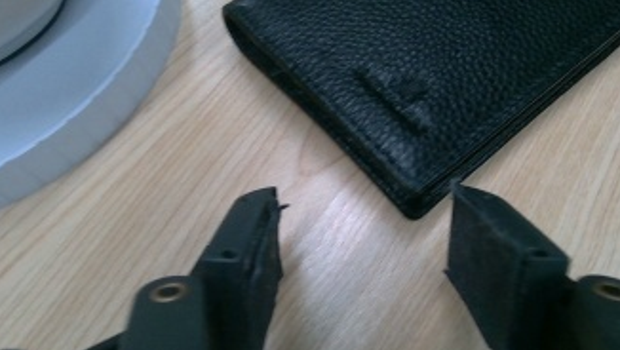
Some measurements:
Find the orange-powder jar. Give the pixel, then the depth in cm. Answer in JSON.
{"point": null, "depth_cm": null}

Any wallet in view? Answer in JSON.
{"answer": true}

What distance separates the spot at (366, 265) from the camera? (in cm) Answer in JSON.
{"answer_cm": 11.4}

